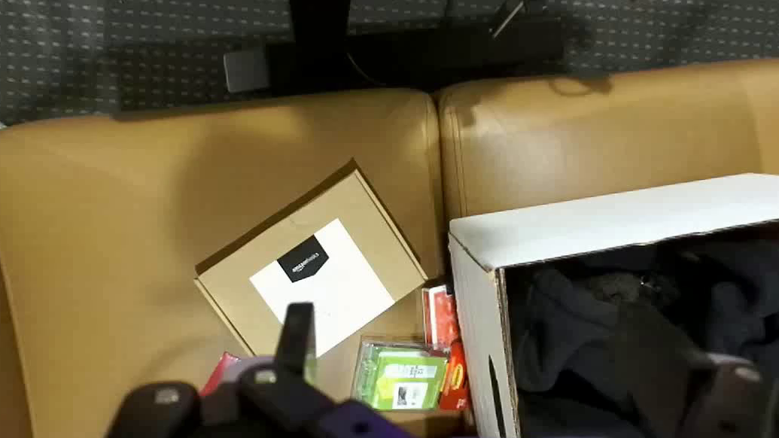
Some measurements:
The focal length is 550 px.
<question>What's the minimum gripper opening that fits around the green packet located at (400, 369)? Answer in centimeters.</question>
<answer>about 11.4 cm</answer>
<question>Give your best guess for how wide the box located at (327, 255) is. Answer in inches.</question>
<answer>about 9.1 in</answer>
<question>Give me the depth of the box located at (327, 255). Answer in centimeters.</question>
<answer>about 66.2 cm</answer>
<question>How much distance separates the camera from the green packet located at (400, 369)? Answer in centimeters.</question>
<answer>about 70.2 cm</answer>
